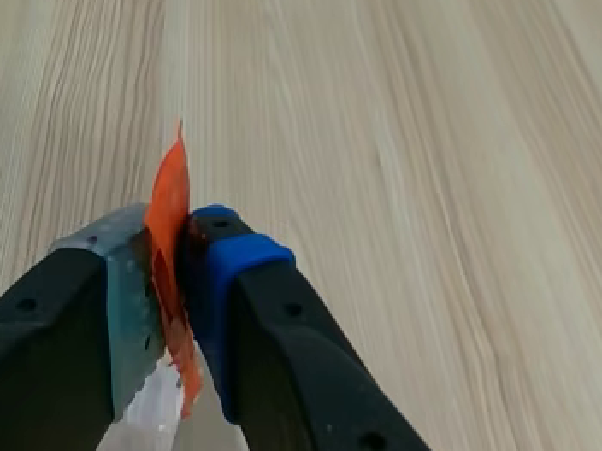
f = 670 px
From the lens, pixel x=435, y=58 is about 0.507 metres away.
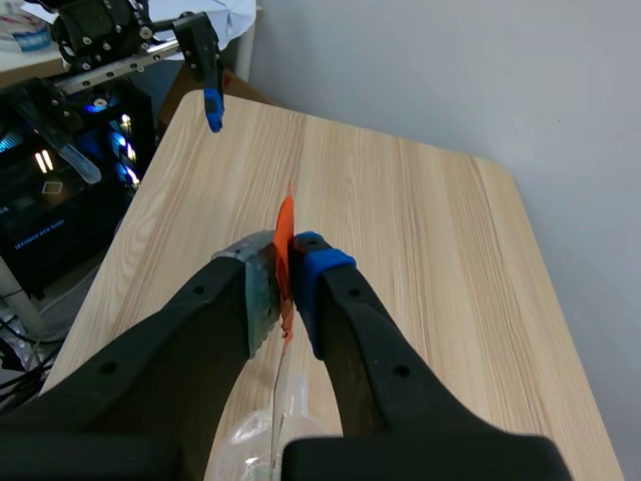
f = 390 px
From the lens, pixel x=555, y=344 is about 0.514 metres away.
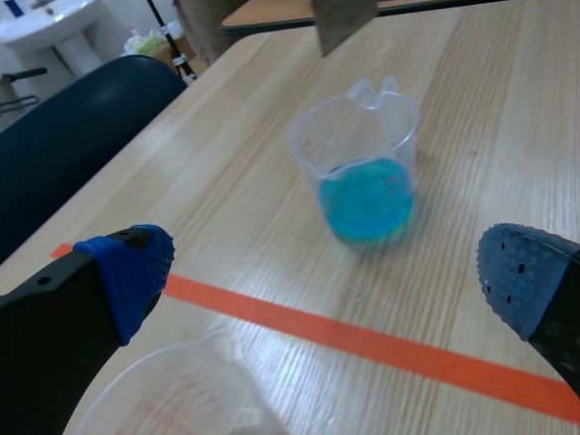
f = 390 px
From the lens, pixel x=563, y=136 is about 0.321 metres away.
